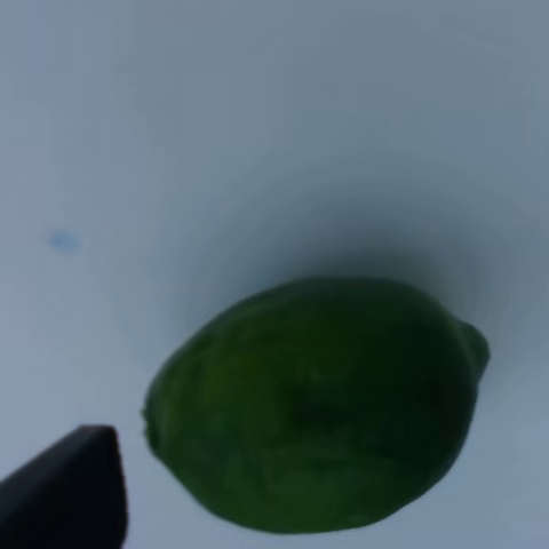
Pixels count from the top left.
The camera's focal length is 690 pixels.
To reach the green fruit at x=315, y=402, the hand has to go left.
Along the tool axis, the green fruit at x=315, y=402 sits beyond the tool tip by 4 centimetres.
